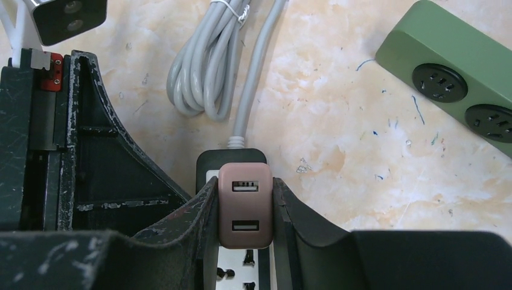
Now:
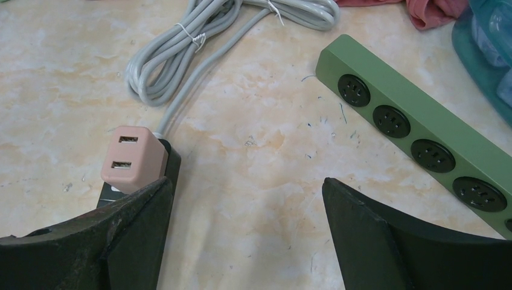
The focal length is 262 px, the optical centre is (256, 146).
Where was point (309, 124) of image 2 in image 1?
[375, 132]
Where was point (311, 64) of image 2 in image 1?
[367, 43]
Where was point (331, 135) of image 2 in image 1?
[405, 144]
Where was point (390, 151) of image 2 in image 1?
[488, 157]
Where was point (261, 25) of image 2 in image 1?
out of view
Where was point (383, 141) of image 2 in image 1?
[476, 144]
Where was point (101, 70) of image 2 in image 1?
hidden
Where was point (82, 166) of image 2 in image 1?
hidden
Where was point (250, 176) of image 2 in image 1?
hidden
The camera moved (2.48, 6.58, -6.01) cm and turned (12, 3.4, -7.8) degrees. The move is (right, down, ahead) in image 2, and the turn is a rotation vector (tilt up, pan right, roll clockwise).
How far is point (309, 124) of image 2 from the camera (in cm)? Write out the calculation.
Match in image 1: (375, 132)
Lens distortion: small
Without the rotation = (375, 132) rotated by (-12, -3.4, 7.8) degrees = (356, 202)
Disparity in y = 202 - 124 = 78 px
Pixels from centre = 202 - 146 = 56 px
Depth = (focal length × move down - pixels from centre × move ahead) / disparity = (262 × 6.58 - 56 × (-6.01)) / 78 = (1723.96 - (-336.56)) / 78 = 2060.52 / 78 = 26.4 cm
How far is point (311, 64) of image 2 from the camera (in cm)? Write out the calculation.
Match in image 1: (367, 43)
Lens distortion: small
Without the rotation = (367, 43) rotated by (-12, -3.4, 7.8) degrees = (352, 117)
Disparity in y = 117 - 64 = 53 px
Pixels from centre = 117 - 146 = -29 px
Depth = (focal length × move down - pixels from centre × move ahead) / disparity = (262 × 6.58 - (-29) × (-6.01)) / 53 = (1723.96 - 174.29) / 53 = 1549.67 / 53 = 29.2 cm
